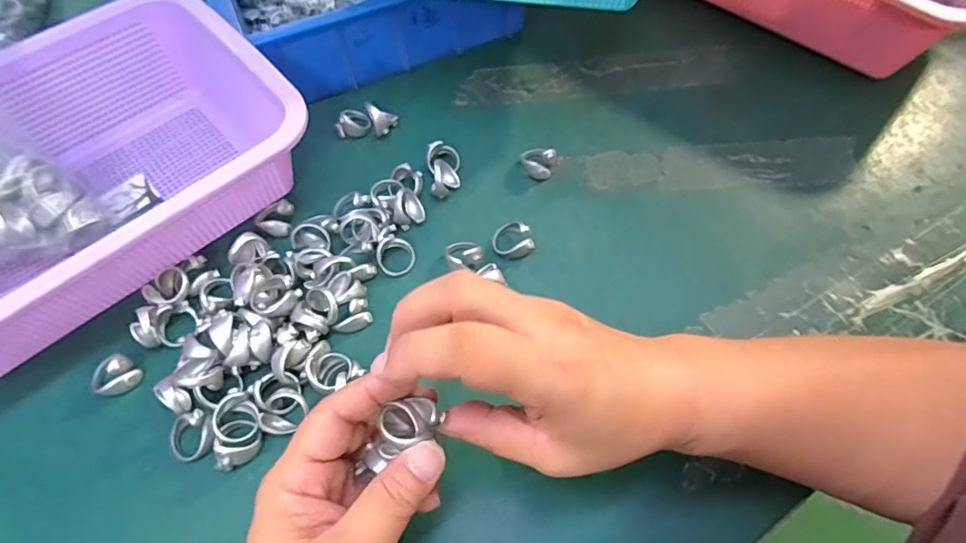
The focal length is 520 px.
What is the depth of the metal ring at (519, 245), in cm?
34.9
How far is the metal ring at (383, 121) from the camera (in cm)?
39.6
